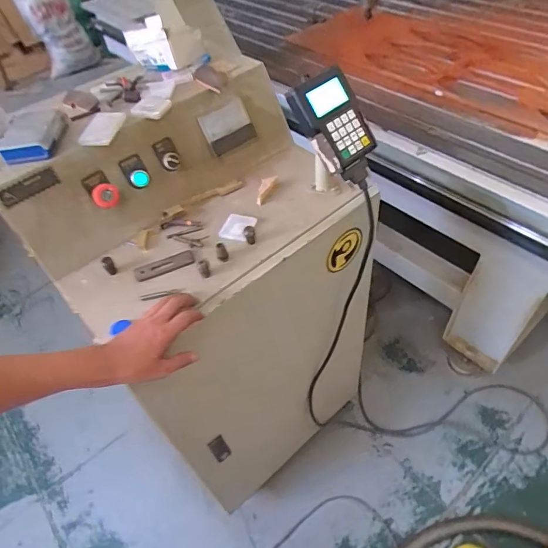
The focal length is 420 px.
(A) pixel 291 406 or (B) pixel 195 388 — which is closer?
(B) pixel 195 388

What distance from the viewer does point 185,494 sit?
130.1 cm

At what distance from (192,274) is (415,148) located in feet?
2.68

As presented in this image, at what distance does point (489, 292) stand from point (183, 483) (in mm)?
1128

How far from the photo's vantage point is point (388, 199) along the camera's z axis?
136.2 cm

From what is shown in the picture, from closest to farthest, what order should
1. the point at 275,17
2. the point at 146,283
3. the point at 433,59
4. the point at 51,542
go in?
the point at 146,283, the point at 51,542, the point at 433,59, the point at 275,17

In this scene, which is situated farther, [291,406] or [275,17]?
[275,17]

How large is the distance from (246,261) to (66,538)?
1184mm

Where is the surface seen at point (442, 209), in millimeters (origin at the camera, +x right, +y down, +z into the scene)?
(513, -197, 1283)

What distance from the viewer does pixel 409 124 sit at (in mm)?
1276

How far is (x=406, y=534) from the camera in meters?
1.22

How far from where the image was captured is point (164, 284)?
67.8cm

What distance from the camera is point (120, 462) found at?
1.39 m

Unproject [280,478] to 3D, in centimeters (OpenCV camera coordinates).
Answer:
(2.1, 63.8, 131.7)

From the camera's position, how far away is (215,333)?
67.7cm

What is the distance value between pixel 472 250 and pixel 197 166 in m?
0.92

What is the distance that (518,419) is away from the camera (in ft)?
4.59

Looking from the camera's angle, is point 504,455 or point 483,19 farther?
point 483,19

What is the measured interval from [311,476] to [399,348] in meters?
0.58

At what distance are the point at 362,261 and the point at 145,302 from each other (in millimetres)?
435

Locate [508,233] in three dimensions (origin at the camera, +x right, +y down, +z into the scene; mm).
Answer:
(645, -112, 1162)

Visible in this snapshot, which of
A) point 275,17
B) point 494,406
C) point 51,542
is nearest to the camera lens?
point 51,542

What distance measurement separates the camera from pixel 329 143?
0.67 meters
